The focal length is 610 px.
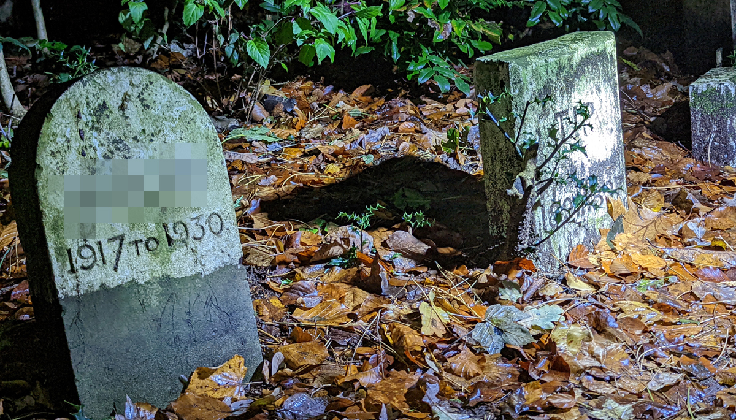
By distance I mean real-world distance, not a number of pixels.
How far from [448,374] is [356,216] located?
1242mm

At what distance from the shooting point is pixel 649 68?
540cm

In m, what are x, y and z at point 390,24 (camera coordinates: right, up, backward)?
(0.18, 1.46, -4.83)

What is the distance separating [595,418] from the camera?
72.9 inches

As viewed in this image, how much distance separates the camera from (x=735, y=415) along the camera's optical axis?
182 centimetres

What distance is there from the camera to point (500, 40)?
512 centimetres

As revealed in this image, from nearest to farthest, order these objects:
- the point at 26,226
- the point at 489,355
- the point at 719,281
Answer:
the point at 26,226, the point at 489,355, the point at 719,281

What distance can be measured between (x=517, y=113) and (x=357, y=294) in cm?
99

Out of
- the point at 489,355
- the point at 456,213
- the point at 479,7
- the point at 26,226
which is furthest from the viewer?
the point at 479,7

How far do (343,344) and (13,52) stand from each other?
4.53m

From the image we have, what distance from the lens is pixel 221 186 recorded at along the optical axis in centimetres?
204

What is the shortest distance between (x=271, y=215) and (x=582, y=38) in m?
1.77

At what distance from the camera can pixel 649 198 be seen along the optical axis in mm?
3354

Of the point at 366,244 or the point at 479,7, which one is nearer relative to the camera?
the point at 366,244

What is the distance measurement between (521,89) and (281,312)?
1327mm

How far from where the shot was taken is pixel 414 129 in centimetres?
435

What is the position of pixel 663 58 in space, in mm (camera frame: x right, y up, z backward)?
(2647, 1355, -5477)

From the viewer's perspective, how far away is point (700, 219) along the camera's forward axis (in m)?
3.09

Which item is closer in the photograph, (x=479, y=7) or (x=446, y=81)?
(x=446, y=81)

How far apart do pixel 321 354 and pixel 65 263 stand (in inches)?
35.9

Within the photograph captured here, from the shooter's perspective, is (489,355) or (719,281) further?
(719,281)

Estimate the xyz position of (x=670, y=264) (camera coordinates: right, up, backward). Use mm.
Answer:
(1335, -241, -2705)

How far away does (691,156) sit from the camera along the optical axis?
404 cm
